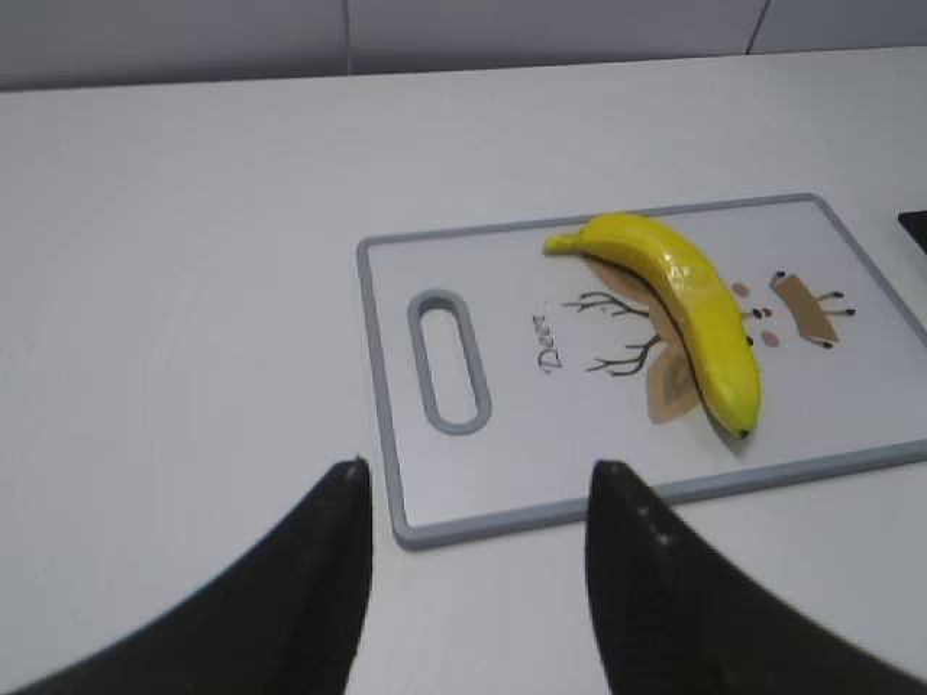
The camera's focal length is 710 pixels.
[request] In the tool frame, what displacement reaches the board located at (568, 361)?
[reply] 0.059 meters to the right, 0.102 meters down, 0.306 meters forward
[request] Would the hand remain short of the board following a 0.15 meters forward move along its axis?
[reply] Yep
